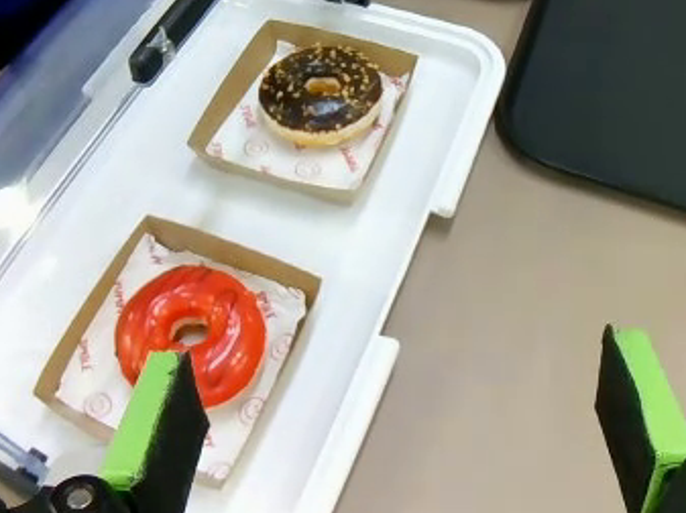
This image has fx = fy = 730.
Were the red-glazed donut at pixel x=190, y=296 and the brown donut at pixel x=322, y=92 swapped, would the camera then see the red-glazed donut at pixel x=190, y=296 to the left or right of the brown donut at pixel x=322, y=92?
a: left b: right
b
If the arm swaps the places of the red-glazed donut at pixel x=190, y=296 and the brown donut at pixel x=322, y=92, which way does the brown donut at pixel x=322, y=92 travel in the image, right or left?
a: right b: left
b
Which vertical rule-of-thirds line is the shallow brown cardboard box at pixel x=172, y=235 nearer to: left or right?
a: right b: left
b
